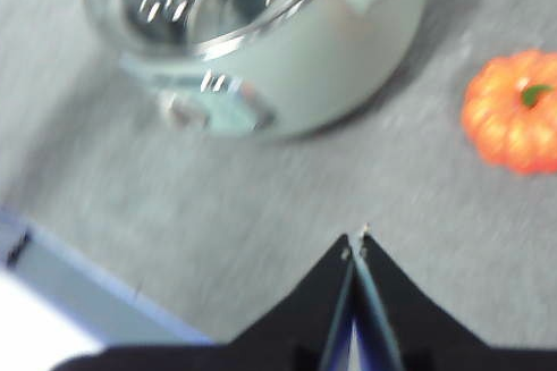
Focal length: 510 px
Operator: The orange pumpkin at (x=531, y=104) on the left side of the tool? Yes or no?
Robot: No.
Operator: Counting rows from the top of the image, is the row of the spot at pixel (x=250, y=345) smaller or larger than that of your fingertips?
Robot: Larger.
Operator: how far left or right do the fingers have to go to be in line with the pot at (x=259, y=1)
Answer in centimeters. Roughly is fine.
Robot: 9 centimeters left.
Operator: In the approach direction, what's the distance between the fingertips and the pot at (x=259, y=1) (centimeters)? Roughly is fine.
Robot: 40 centimeters.
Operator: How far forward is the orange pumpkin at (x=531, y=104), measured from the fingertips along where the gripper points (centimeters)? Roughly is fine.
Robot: 19 centimeters.
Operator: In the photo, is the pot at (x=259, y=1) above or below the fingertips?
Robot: Above.
